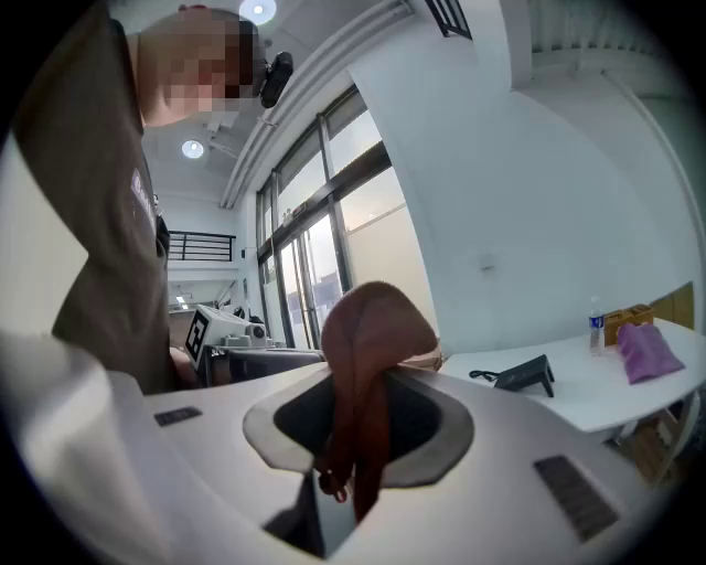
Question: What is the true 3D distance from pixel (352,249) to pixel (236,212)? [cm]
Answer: approx. 484.6cm

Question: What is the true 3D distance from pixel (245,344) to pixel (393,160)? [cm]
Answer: approx. 149.3cm

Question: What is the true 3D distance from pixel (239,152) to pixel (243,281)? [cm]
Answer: approx. 315.4cm

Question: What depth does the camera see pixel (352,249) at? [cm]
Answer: approx. 187.5cm

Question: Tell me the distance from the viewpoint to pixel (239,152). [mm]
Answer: approx. 2884mm

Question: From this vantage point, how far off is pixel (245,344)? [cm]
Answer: approx. 15.6cm

